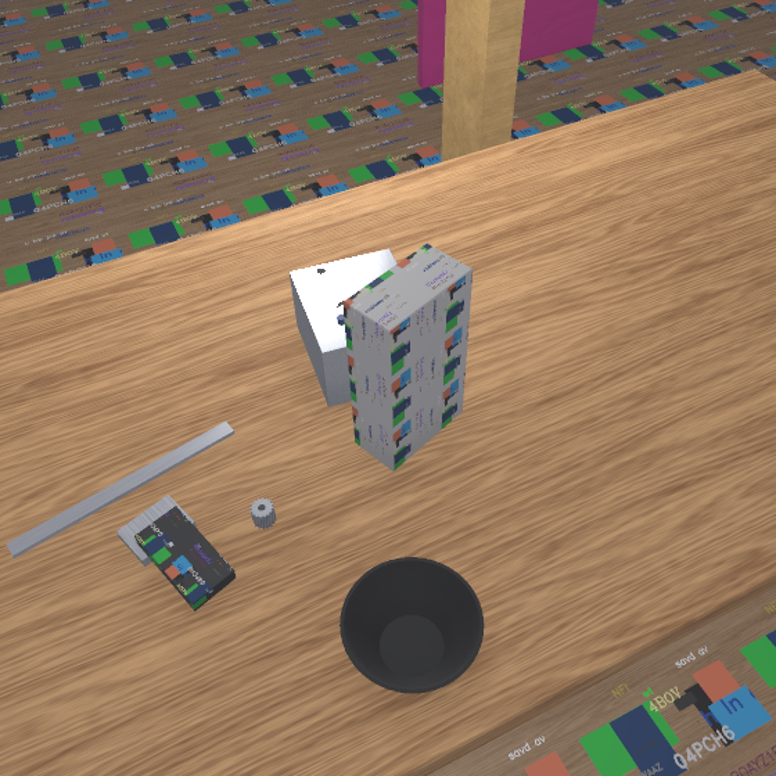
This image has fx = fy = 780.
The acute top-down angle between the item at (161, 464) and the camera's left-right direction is 38°.
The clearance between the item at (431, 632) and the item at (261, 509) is 11.6 cm.
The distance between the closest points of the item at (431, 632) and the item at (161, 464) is 22.8 cm.
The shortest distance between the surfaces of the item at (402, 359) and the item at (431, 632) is 11.7 cm.
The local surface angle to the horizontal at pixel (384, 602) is 57°.
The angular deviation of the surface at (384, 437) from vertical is 0°.
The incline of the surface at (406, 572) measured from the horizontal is 63°.
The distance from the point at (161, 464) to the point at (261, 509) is 11.7 cm.
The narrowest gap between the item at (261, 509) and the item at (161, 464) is 9.3 cm.
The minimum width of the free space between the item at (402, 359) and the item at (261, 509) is 10.6 cm.
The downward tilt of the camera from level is 48°.
